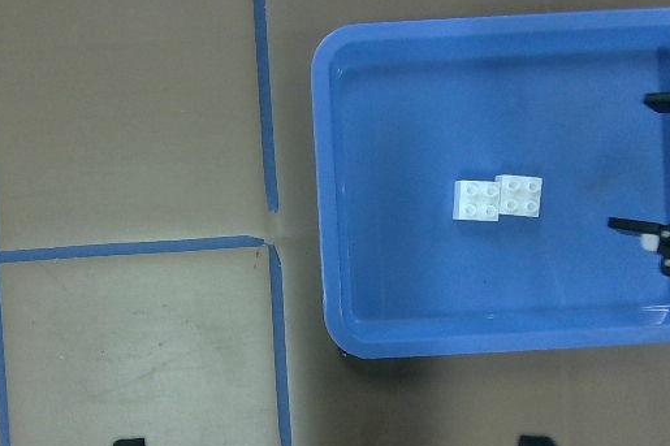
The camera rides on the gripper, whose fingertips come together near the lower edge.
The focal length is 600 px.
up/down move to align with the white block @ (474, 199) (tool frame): Up by 1.8 inches.
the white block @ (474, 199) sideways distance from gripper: Right by 5.5 inches.
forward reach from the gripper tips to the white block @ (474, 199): 13.3 inches.
